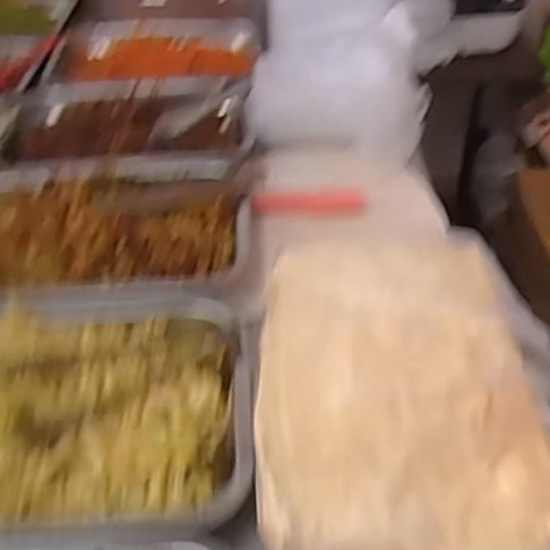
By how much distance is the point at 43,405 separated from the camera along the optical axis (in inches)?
19.95

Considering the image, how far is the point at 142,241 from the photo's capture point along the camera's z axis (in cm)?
63.4

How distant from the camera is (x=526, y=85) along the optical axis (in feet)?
5.03

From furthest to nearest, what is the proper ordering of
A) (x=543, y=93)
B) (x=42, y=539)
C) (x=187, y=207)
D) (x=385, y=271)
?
(x=543, y=93), (x=187, y=207), (x=385, y=271), (x=42, y=539)

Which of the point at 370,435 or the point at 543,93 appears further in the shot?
the point at 543,93

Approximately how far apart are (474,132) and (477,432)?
133.0cm

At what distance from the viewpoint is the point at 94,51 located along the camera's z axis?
1039mm

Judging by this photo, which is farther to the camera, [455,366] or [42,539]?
[455,366]

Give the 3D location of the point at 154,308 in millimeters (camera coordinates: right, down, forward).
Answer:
(-100, 28, 577)

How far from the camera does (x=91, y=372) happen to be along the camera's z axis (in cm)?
52.3

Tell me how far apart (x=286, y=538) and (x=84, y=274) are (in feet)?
0.96

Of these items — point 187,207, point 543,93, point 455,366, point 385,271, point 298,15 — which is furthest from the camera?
point 543,93

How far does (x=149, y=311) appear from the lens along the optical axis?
0.58m

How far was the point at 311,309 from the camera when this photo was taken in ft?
1.72

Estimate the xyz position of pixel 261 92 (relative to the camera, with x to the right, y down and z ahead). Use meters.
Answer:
(-0.015, -0.215, 0.814)

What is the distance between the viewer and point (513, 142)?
1.72 meters

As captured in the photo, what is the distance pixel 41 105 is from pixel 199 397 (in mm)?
529

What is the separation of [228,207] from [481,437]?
338 mm

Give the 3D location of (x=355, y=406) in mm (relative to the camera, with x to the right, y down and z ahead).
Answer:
(54, 88, 467)

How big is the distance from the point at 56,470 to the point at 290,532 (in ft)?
0.54

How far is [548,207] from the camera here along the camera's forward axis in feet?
5.16

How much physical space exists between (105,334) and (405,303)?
23.5 cm

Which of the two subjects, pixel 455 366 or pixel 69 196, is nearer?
pixel 455 366
